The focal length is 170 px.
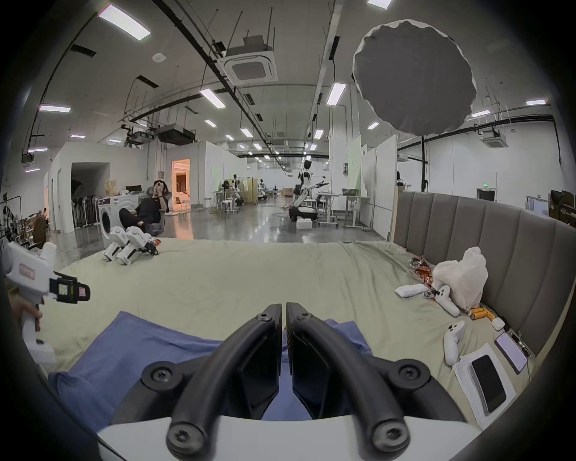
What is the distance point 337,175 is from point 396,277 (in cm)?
545.8

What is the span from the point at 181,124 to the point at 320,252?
7.86m

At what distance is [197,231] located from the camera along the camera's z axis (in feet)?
10.88

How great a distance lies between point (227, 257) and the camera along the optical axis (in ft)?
2.56

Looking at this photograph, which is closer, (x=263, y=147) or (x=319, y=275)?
(x=319, y=275)

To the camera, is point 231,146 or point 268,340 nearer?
point 268,340

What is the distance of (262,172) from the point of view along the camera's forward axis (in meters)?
6.84

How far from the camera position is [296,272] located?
664 mm

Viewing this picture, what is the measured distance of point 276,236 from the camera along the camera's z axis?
118.24 inches

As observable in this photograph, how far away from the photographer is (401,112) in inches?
31.01

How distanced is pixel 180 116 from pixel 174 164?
2.14 m

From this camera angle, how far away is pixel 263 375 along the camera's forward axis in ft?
0.22

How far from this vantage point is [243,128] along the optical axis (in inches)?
250.22

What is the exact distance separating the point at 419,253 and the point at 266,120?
777.2 centimetres

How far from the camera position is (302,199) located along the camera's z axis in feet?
13.67

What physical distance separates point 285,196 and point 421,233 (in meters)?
6.31

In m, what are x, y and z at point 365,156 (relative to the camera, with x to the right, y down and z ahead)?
(1.838, -1.763, 3.535)

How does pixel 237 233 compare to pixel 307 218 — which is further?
pixel 307 218

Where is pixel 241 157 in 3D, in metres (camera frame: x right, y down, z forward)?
(-2.053, -3.208, 6.803)

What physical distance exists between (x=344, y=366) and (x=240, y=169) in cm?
769.3

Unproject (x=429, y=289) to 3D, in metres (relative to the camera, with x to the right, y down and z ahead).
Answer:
(0.516, 0.213, 0.461)

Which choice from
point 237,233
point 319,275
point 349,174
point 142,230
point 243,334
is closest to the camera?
point 243,334

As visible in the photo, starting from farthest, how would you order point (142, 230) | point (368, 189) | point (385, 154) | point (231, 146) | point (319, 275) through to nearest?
point (231, 146)
point (368, 189)
point (385, 154)
point (142, 230)
point (319, 275)
